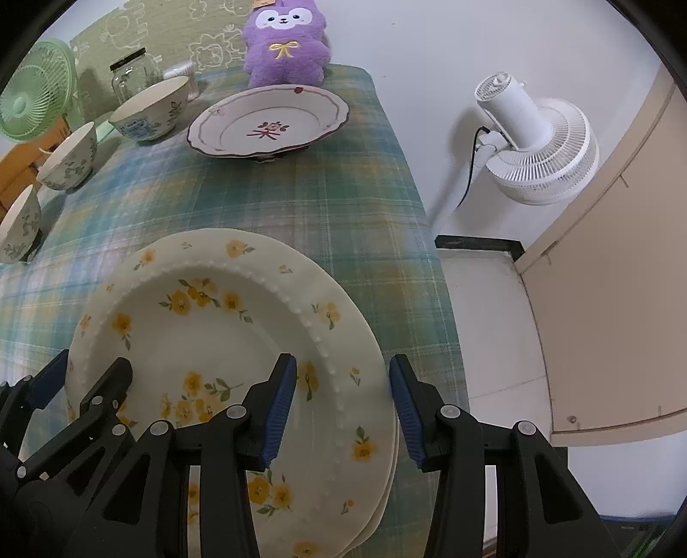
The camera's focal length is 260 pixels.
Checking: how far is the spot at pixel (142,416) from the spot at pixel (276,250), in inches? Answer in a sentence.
The spot at pixel (142,416) and the spot at pixel (276,250) sit about 6 in from each other.
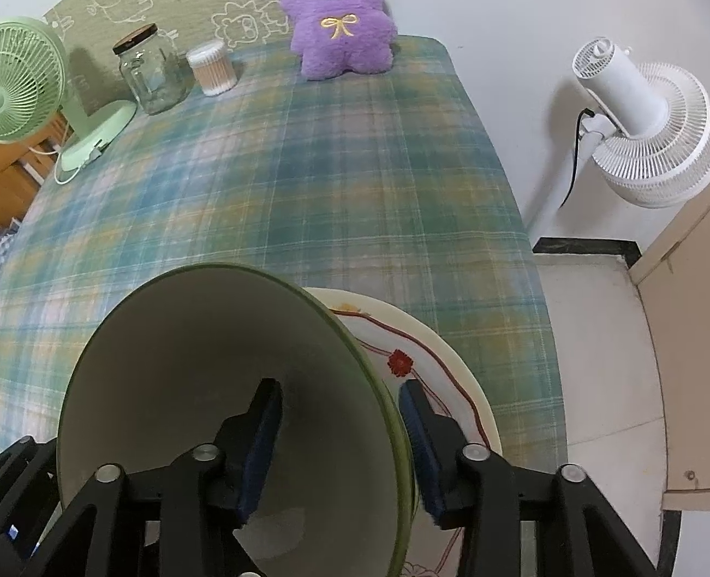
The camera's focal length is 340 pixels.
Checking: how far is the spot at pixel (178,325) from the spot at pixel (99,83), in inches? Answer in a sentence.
The spot at pixel (178,325) and the spot at pixel (99,83) sit about 27 in from each other.
